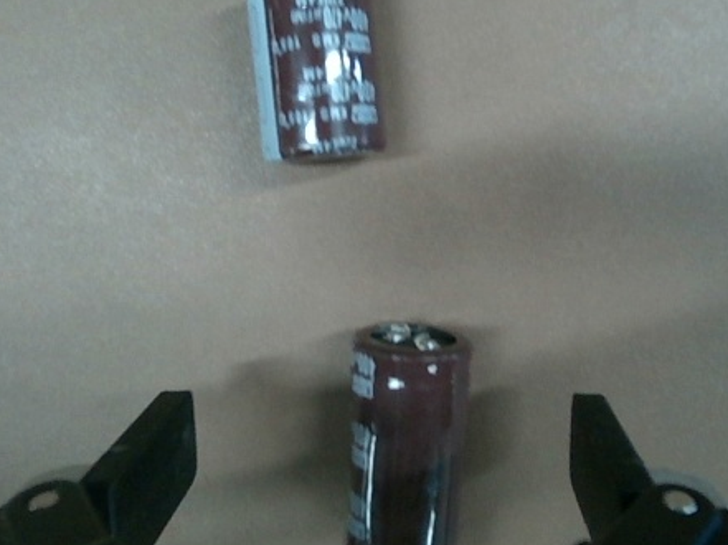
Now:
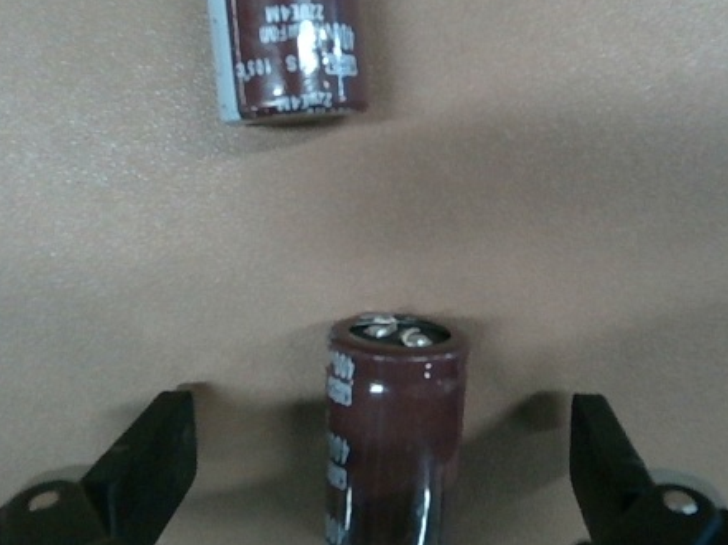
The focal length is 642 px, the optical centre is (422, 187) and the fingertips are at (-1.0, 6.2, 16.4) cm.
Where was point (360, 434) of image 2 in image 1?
[380, 422]
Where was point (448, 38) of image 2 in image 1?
[453, 87]
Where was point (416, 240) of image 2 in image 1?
[427, 259]
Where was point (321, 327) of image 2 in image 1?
[345, 334]
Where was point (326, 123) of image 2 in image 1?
[350, 160]
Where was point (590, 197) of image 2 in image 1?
[576, 222]
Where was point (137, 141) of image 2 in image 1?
[189, 175]
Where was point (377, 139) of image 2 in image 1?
[392, 173]
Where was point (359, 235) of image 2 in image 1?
[377, 255]
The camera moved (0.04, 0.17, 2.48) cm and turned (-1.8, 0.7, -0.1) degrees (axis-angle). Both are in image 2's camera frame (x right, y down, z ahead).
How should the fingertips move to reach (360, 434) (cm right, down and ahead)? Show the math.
In image 1: (380, 422)
Lens distortion: small
Corrected for the turn = (380, 422) rotated by (1.8, -0.7, 0.1) degrees = (372, 399)
Parallax in y = 399 - 434 = -35 px
Pixels from centre = 399 - 187 = 212 px
Depth = (focal length × move down - pixels from centre × move ahead) / parallax = (642 × 0.17 - 212 × 2.48) / (-35) = (109.14 - 525.76) / (-35) = -416.62 / (-35) = 11.9 cm
Right of the camera = (x - centre x) × depth / focal length = (360 - 422) × 11.9 / 642 = -1.1 cm
Down from the camera = (y - centre y) × depth / focal length = (434 - 187) × 11.9 / 642 = 4.6 cm
Offset = (right, down, depth) - fingertips = (-1.1, 4.6, 11.9) - (-1.0, 6.2, 16.4) = (-0.1, -1.6, -4.5) cm
Between the fingers? no
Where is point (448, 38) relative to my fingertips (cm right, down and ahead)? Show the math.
In image 1: (453, 87)
Lens distortion: small
Corrected for the turn = (453, 87) rotated by (1.8, -0.7, 0.1) degrees = (445, 66)
Parallax in y = 66 - 38 = 28 px
Pixels from centre = 66 - 187 = -121 px
Depth = (focal length × move down - pixels from centre × move ahead) / parallax = (642 × 0.17 - (-121) × 2.48) / 28 = (109.14 - (-300.08)) / 28 = 409.22 / 28 = 14.6 cm
Right of the camera = (x - centre x) × depth / focal length = (448 - 422) × 14.6 / 642 = 0.6 cm
Down from the camera = (y - centre y) × depth / focal length = (38 - 187) × 14.6 / 642 = -3.4 cm
Offset = (right, down, depth) - fingertips = (0.6, -3.4, 14.6) - (-1.0, 6.2, 16.4) = (1.6, -9.6, -1.8) cm
Between the fingers? no
